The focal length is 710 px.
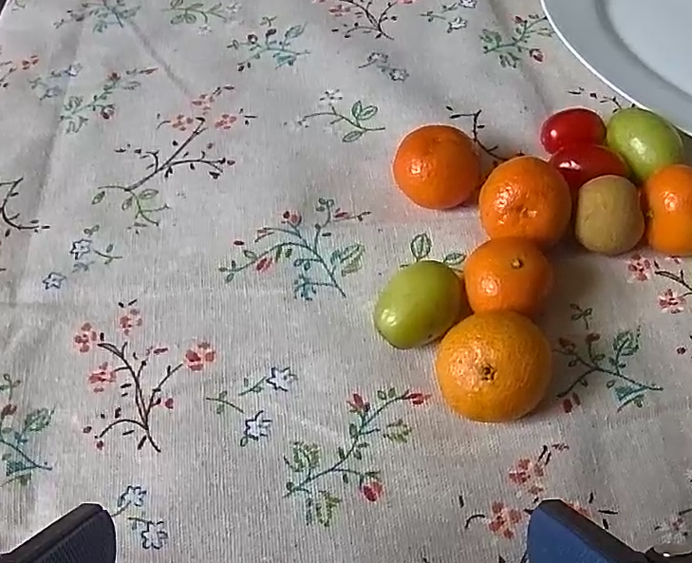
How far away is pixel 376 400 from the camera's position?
0.221 metres

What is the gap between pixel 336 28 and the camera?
330 millimetres

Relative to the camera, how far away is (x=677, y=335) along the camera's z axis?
0.731 feet

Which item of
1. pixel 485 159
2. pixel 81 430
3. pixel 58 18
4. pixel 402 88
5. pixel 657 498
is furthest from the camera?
pixel 58 18

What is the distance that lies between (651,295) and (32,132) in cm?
27.9

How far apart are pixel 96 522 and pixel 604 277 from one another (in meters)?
0.189

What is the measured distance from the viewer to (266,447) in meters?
0.215

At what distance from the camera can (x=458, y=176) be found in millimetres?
248

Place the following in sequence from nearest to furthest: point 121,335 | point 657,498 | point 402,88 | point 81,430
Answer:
point 657,498, point 81,430, point 121,335, point 402,88

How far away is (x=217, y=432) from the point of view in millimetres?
219

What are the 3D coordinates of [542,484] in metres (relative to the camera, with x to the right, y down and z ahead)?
(0.059, 0.059, 0.198)

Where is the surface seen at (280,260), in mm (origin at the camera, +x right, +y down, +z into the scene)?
(-24, -8, 255)

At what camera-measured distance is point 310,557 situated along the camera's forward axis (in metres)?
0.193

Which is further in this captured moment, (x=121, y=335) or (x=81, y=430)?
(x=121, y=335)

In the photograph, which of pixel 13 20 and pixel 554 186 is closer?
pixel 554 186

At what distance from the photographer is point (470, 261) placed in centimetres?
22.4

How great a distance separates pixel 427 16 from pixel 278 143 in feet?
0.350

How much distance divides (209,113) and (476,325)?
167 mm

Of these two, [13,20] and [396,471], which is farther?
[13,20]

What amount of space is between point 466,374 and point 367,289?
60mm

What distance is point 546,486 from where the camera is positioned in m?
0.197

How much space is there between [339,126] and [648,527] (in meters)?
0.197

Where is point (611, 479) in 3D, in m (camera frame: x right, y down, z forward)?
(0.080, 0.058, 0.196)
